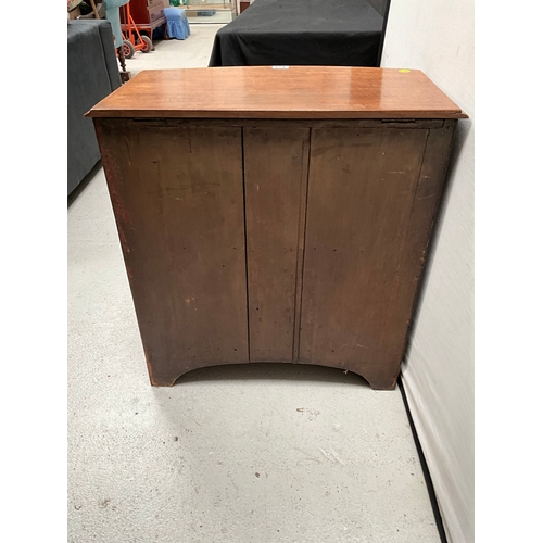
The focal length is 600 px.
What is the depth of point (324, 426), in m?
1.333
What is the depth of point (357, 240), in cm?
118.5
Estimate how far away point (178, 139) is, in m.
1.085
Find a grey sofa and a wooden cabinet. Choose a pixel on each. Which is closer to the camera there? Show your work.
Grey sofa: pixel (87, 91), depth ≈ 221.5 cm
Wooden cabinet: pixel (275, 213), depth ≈ 116.0 cm
Depths: 116.0 < 221.5
Closer to the camera: wooden cabinet
